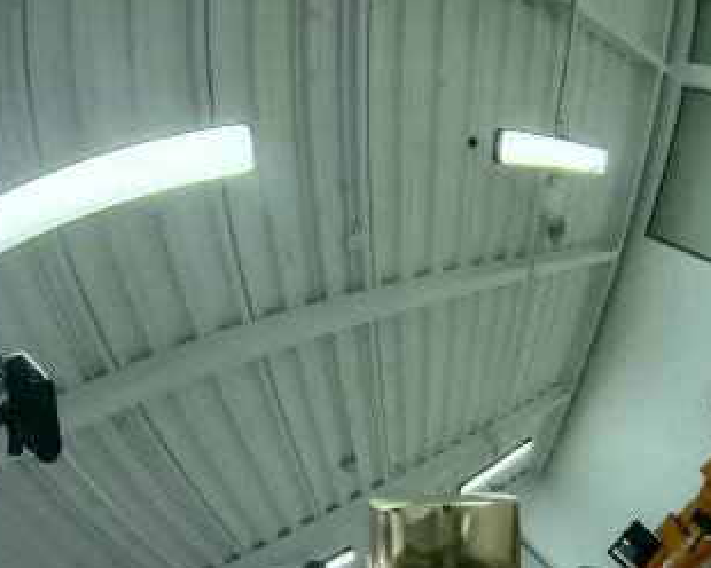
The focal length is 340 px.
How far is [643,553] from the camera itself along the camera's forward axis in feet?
7.931

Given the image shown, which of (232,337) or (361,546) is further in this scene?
(361,546)

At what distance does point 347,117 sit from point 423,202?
0.661 meters

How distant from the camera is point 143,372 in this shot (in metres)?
1.603

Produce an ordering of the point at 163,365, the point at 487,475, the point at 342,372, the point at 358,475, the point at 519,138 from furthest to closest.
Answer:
1. the point at 487,475
2. the point at 358,475
3. the point at 342,372
4. the point at 519,138
5. the point at 163,365

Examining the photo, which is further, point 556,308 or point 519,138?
point 556,308

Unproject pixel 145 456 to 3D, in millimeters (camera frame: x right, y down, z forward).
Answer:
(-1300, 909, 1832)

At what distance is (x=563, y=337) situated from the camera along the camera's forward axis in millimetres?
3493

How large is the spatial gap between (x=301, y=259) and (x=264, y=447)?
1.264 m

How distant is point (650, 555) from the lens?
2347mm

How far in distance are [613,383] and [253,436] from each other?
13.004 feet

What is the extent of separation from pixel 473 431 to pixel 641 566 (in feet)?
9.979

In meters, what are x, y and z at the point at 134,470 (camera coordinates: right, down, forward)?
(-1.398, 0.989, 1.814)

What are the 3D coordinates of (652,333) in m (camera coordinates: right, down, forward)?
(3.123, 0.312, 2.865)

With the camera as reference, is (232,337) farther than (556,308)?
No

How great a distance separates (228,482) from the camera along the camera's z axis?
212.1 cm

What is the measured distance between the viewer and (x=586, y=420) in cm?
370.3

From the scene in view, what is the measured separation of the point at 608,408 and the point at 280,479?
3898 mm

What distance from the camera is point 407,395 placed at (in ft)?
8.677

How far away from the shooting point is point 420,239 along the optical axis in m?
2.248

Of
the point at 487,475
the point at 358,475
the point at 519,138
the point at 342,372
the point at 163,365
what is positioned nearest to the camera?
the point at 163,365

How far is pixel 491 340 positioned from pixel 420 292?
1.197 meters

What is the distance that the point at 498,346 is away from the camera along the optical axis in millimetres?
2990
